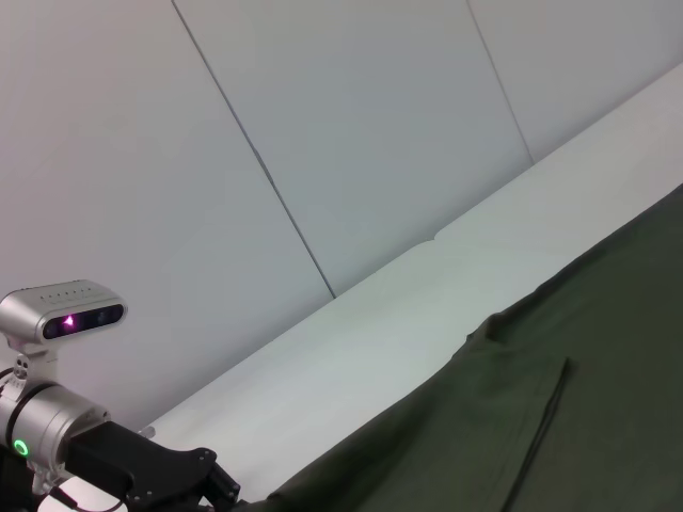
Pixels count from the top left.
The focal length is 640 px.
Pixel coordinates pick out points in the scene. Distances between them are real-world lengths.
Report the point-to-point distance between pixel (x=512, y=270) and pixel (x=88, y=112). Tell me briefly.
Between pixel (x=512, y=270) and pixel (x=88, y=112), the distance is 20.6 inches.
I'd like the distance from the camera to pixel (x=512, y=270). Answer in a sentence.
Relative to the camera, pixel (x=512, y=270) sits at a depth of 27.3 inches.
Tell me the distance between the camera and pixel (x=450, y=241). Tell me briefly.
From the lens, pixel (x=450, y=241) is about 34.3 inches away.
What is the distance between the camera and pixel (x=596, y=173)? Answer in a sentence.
From where the picture was taken, pixel (x=596, y=173) is about 32.8 inches away.
